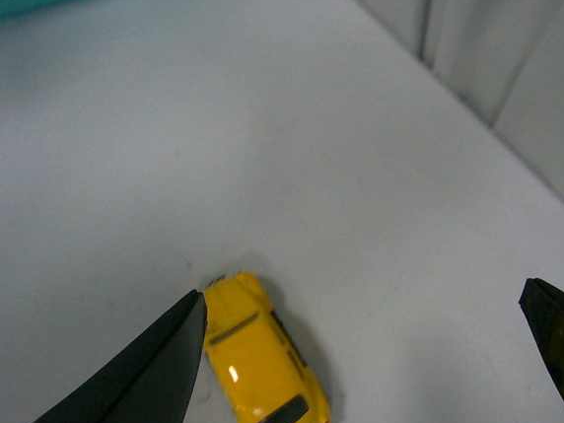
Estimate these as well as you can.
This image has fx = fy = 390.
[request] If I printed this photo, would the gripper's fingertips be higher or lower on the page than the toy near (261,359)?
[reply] The gripper's fingertips are higher in the photo.
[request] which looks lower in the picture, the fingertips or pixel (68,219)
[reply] In the picture, the fingertips appear lower than pixel (68,219).
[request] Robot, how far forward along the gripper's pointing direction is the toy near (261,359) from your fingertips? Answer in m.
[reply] Roughly 0.055 meters.
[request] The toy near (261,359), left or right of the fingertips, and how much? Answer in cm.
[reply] Maybe 3.5 centimeters to the left.
